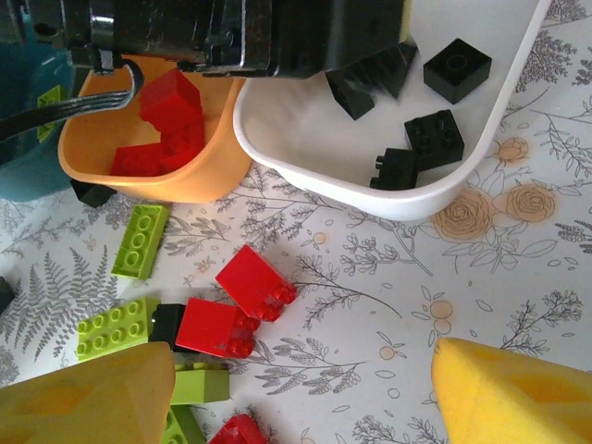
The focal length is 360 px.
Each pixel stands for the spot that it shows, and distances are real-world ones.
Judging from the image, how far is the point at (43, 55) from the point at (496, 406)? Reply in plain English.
Best guess: 23 inches.
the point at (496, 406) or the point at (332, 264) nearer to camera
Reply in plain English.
Closer: the point at (496, 406)
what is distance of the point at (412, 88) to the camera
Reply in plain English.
It's about 11 inches away.
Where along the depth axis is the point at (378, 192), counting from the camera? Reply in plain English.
Approximately 8 inches.
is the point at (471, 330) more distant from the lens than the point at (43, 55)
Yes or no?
No
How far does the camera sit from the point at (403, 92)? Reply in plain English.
The point at (403, 92) sits about 11 inches away.
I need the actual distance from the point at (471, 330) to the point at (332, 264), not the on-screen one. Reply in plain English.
It comes to 4 inches.
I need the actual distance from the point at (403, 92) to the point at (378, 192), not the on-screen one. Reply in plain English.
About 5 inches.
